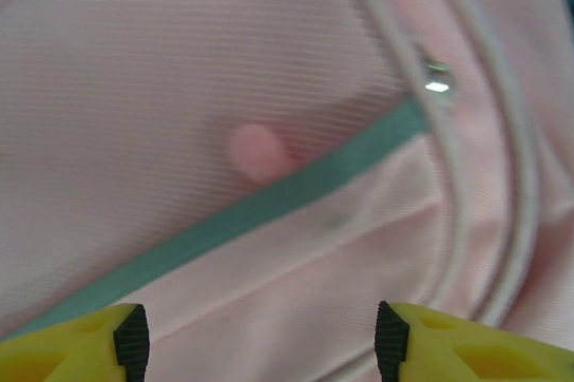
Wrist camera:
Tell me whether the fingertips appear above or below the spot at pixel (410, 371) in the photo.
above
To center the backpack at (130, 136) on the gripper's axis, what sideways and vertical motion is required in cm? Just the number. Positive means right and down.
(-4.4, -2.1)
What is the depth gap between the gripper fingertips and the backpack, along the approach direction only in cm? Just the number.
5.8
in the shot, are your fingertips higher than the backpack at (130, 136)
no
